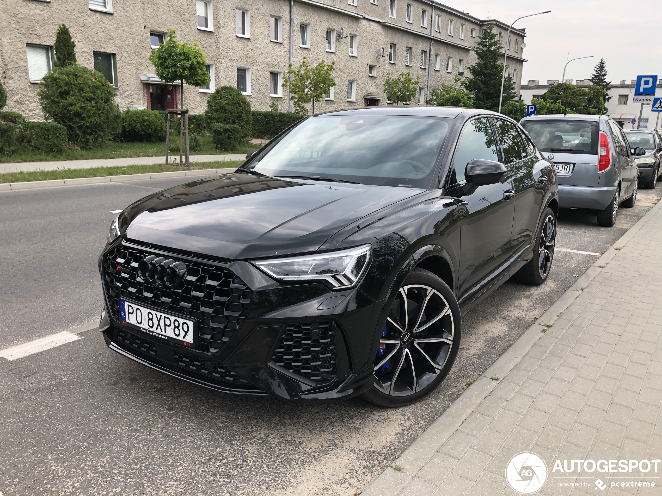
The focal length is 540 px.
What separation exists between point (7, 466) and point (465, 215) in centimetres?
277

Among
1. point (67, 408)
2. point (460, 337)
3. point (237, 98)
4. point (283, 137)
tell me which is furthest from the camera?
point (237, 98)

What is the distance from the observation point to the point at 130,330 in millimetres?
2732

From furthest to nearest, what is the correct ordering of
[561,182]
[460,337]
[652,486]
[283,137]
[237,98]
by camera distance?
[237,98]
[561,182]
[283,137]
[460,337]
[652,486]

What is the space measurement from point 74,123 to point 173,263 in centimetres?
1776

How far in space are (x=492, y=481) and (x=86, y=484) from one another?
1.75 m

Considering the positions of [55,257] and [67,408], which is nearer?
[67,408]

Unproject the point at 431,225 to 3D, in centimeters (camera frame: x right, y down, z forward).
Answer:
(56, -12, 300)

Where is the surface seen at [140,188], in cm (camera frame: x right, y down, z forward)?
(-431, -135, 1209)

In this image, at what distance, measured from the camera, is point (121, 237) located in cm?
279

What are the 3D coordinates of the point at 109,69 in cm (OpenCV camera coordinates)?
(-1042, -841, 2523)

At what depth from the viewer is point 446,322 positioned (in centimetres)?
312

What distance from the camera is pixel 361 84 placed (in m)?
41.1

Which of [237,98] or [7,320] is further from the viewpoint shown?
[237,98]

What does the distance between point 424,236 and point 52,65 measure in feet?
80.9

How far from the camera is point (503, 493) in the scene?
229 centimetres

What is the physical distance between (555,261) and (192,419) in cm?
513

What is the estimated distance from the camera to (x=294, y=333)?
2.39m

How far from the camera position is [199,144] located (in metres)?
21.4

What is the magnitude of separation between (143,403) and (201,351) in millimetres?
746

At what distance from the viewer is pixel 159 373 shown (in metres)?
3.30

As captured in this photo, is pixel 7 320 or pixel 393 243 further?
pixel 7 320

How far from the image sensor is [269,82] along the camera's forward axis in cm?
3322
